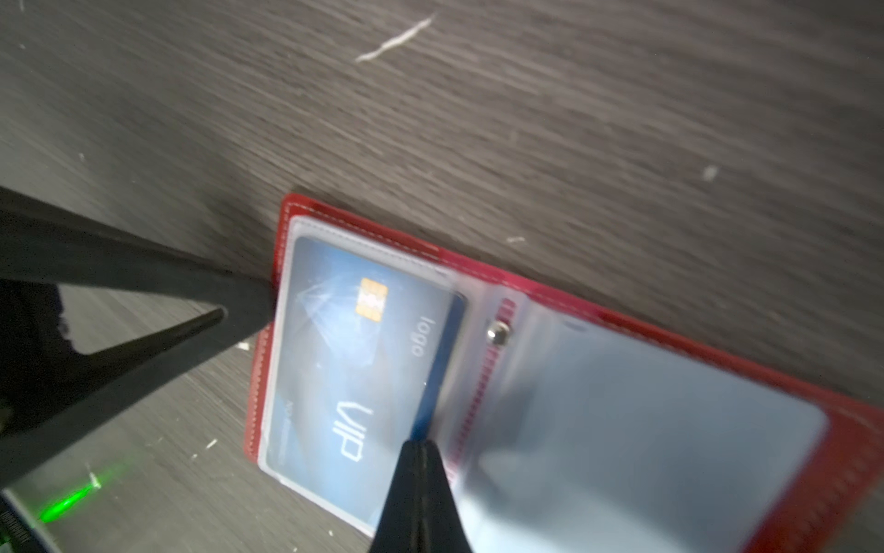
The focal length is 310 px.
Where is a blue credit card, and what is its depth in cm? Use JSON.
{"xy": [369, 321], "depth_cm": 9.0}
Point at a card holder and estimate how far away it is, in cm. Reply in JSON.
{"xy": [615, 438], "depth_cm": 7.9}
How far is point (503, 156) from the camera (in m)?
0.08
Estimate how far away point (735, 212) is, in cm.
6.5
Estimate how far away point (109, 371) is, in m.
0.09
